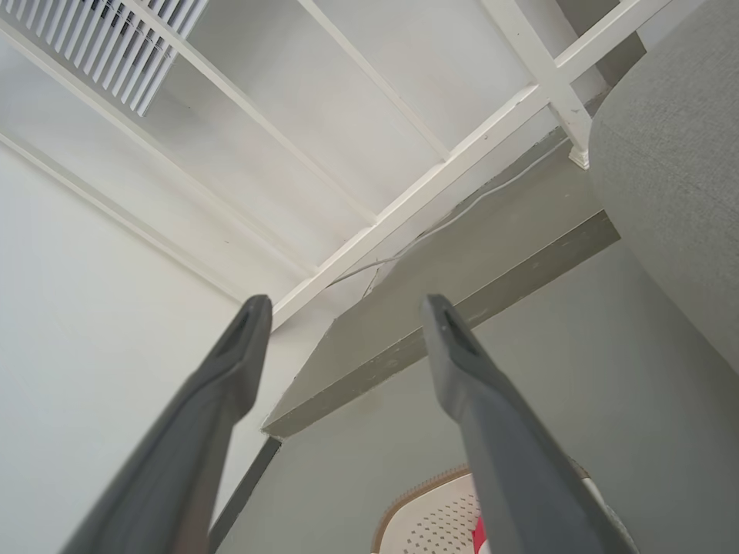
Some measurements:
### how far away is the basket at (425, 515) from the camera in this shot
46.9 centimeters

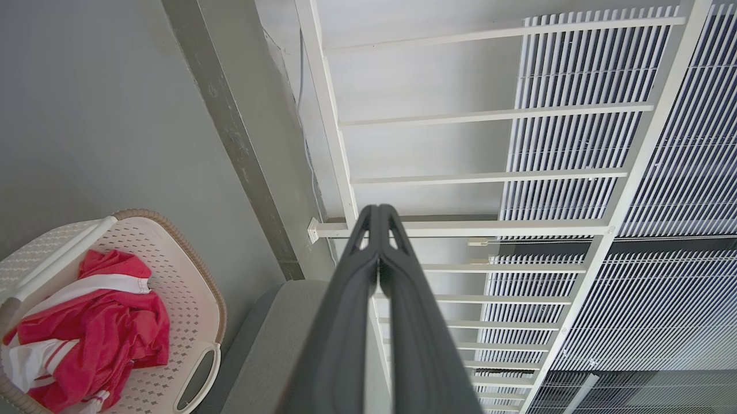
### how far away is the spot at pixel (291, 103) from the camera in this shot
87.0 centimeters

